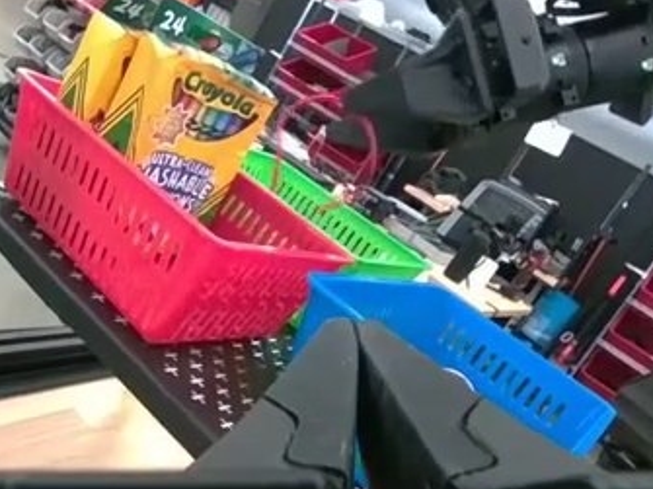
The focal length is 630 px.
Looking at this photo, what's the depth of the spot at pixel (217, 451)?
0.06 metres
Please report the distance between the lens and the spot at pixel (605, 230).
3.93 metres
I want to know how far the spot at pixel (355, 191) is from the camera.
2.36 metres
What depth does the camera see the spot at pixel (476, 104) at?
0.34 metres
At what distance from the camera does the spot at pixel (55, 6) appear?
3.18 metres
In terms of distance from the camera, by what margin does the spot at pixel (556, 189) exceed the spot at pixel (242, 80)?
3.98 metres
Work out how far the spot at pixel (55, 6) is from the spot at pixel (242, 80).
3.39 metres
Give the 3D distance separating the spot at pixel (556, 189) and the spot at pixel (605, 230).
0.48 metres
